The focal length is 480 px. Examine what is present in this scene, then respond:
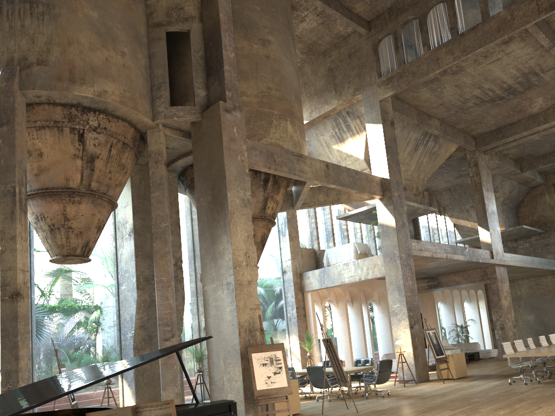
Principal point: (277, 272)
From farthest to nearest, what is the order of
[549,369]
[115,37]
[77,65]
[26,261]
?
[549,369]
[115,37]
[77,65]
[26,261]

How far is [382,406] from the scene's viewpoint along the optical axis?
10149 millimetres

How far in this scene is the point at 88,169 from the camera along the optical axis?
945 cm

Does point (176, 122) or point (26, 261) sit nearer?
point (26, 261)

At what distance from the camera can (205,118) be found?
9962 mm

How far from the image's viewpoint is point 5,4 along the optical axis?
863cm

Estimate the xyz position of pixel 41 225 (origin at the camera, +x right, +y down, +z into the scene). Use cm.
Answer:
(-474, -94, 957)

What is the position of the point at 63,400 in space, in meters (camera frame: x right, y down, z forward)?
(-16.89, 10.07, 37.54)

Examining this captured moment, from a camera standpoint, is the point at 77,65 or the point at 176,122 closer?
the point at 77,65

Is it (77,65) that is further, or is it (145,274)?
(145,274)

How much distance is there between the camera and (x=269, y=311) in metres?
58.2

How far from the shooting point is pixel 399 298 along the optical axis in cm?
1429

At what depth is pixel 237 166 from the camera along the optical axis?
31.6 feet

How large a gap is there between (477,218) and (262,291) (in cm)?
4169

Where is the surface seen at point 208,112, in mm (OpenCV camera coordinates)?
(-1422, -3309, 9880)

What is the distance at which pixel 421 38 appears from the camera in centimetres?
1404

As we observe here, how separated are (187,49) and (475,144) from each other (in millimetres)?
13326

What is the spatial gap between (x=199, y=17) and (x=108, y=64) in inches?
103

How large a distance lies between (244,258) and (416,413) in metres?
4.39

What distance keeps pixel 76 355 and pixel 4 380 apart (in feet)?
125

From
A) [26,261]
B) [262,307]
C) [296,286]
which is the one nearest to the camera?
[26,261]

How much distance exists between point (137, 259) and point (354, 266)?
746 centimetres

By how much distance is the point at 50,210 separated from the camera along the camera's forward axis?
942cm
